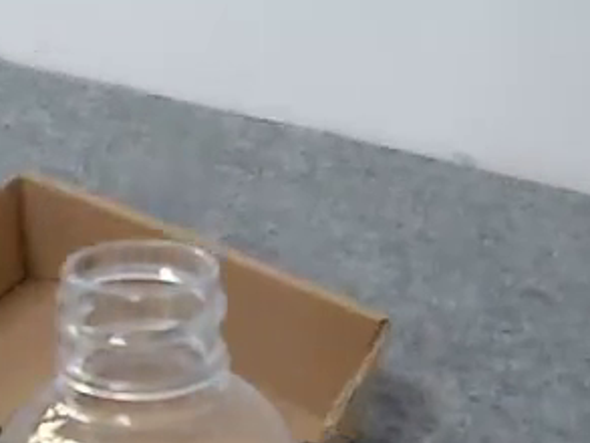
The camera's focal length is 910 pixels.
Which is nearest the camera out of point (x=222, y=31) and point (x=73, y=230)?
Point (x=73, y=230).
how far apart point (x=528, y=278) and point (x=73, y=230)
About 20.4 centimeters.
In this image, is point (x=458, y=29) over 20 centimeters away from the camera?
Yes.
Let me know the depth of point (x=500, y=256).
About 43.5 centimeters.
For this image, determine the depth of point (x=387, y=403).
About 35.2 centimeters.
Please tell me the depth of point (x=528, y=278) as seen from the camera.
About 42.3 centimeters.
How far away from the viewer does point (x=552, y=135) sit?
About 48.1 centimeters.
